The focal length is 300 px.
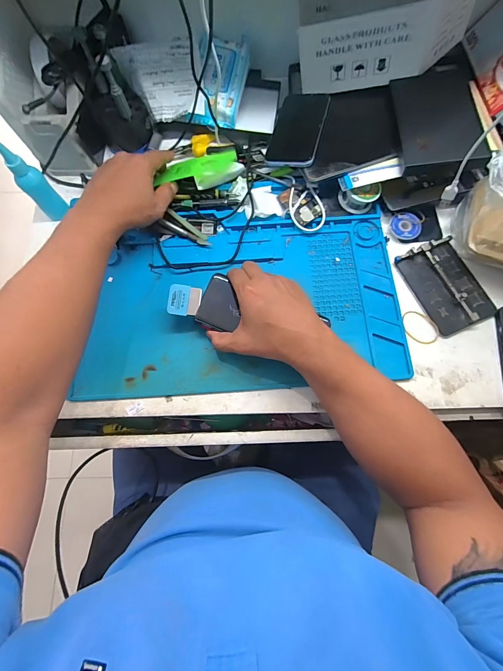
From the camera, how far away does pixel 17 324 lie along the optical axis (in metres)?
0.268

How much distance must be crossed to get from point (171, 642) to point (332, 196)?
529 millimetres

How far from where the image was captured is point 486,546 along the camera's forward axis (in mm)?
259

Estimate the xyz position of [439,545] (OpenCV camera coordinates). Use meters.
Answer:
(0.170, 0.191, 0.275)

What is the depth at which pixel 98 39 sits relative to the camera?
1.360 ft

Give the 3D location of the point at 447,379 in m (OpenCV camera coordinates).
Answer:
(0.257, 0.057, 0.399)

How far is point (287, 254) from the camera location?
0.448 m

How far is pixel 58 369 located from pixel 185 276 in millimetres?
208

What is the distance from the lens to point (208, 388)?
0.400 meters

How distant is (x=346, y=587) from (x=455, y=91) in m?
0.698

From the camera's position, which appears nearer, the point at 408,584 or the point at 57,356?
the point at 408,584

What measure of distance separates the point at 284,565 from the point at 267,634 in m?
0.057

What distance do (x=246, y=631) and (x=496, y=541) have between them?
227mm

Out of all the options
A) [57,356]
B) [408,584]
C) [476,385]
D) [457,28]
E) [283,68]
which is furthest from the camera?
[283,68]

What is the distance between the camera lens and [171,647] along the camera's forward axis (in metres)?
0.190

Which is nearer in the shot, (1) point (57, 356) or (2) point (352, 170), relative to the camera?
(1) point (57, 356)

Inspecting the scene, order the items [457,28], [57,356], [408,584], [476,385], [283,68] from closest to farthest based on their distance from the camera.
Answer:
[408,584] → [57,356] → [476,385] → [457,28] → [283,68]

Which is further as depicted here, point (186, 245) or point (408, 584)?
point (186, 245)

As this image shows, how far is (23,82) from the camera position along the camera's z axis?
0.423 meters

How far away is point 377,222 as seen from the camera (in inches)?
18.16

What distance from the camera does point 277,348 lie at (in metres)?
0.340

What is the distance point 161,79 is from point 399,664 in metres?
0.674

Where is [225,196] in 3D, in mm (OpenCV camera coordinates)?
(-40, -215, 468)
